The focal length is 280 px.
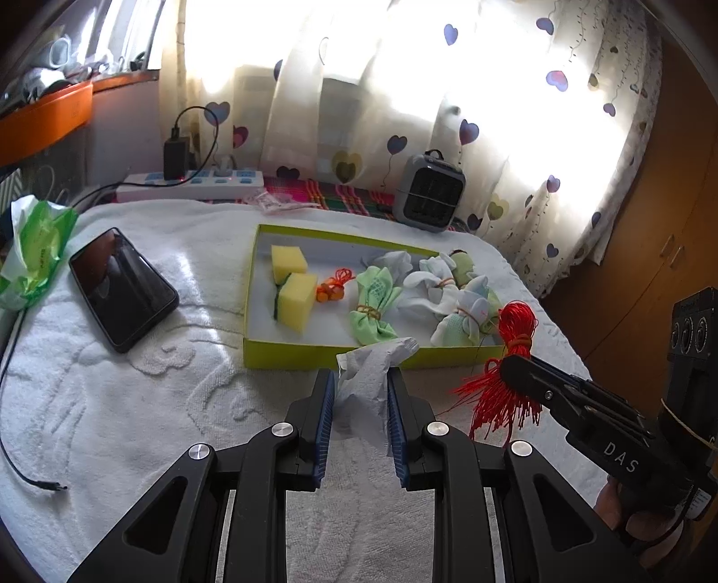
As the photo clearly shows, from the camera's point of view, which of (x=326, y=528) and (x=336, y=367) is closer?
(x=326, y=528)

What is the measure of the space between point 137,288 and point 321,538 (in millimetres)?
239

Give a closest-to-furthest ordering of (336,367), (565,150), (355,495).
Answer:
(355,495), (336,367), (565,150)

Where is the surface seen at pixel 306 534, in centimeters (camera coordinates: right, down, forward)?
(-3.1, 13.7, 12.1)

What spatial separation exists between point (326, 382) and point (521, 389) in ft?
0.37

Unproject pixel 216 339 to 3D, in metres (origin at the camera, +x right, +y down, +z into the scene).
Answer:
(-0.113, 0.027, 0.199)

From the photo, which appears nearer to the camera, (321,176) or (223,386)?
(223,386)

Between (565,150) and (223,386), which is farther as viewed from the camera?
(565,150)

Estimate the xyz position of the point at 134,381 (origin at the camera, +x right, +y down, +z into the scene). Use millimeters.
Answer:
(-162, 56, 146)

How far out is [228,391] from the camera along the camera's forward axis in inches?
6.85

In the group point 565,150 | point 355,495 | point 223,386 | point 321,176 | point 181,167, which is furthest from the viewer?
point 565,150

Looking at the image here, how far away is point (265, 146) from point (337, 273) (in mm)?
332

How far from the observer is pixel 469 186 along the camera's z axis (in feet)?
1.92

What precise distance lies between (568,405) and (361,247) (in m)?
0.26

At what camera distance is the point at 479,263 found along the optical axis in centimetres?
43.2

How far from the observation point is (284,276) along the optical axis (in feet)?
0.77

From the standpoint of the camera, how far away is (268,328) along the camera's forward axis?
0.705 feet

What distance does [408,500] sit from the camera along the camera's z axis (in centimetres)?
15.4

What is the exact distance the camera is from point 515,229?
75.8 centimetres

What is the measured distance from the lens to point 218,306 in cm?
22.0

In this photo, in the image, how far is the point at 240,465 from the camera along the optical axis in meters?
0.07

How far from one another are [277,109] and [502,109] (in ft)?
1.64

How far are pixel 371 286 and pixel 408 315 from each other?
0.05 meters
